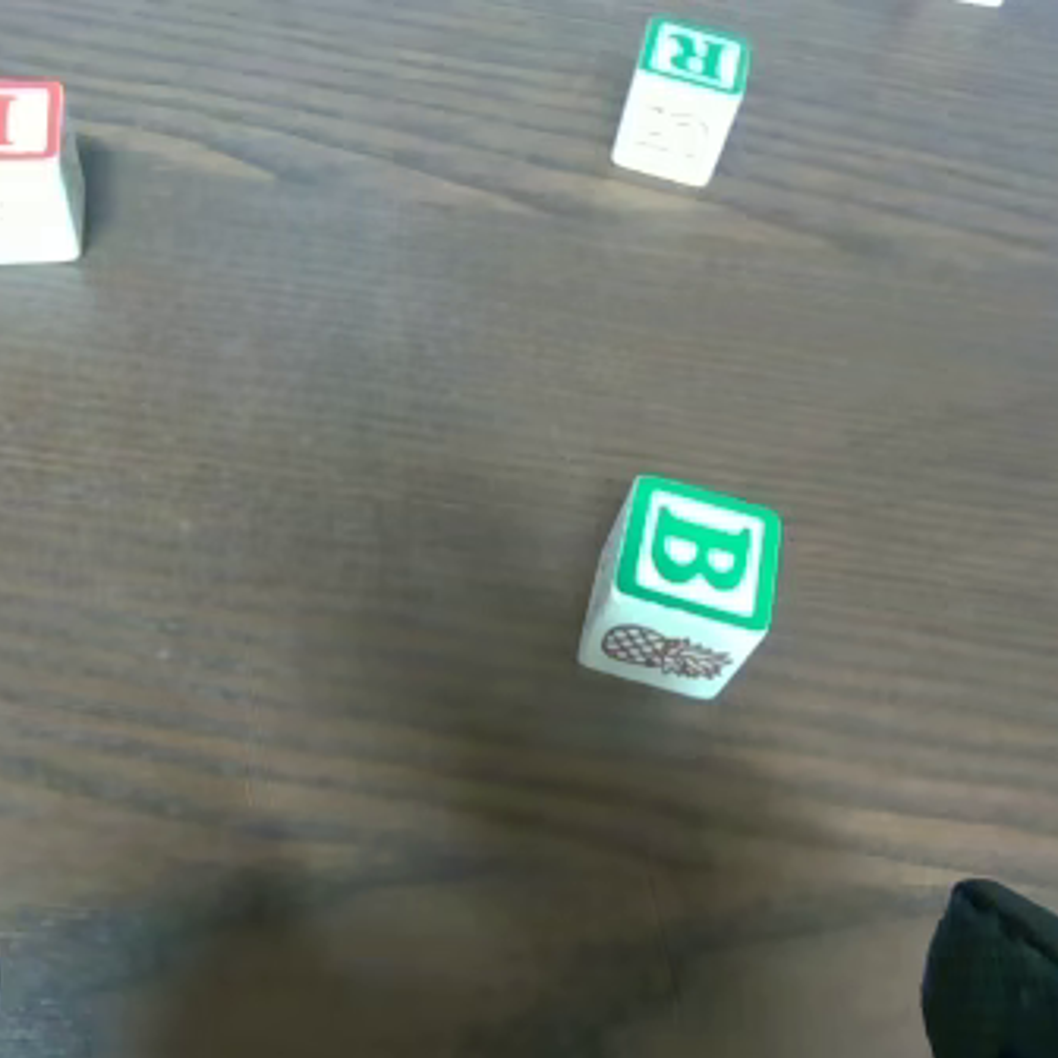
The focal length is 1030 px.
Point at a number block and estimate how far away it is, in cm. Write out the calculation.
Position in the image: (684, 92)
Edge pixels: (630, 87), (733, 117)
Span in the image = √((733 - 630)² + (117 - 87)²) = 107 px
True span ≈ 2.9 cm
Distance from the camera = focal length · true span / span in the image = 1030 · 2.9 / 107 = 27.9 cm
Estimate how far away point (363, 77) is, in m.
0.309
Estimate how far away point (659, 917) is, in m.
0.188
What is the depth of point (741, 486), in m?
0.244
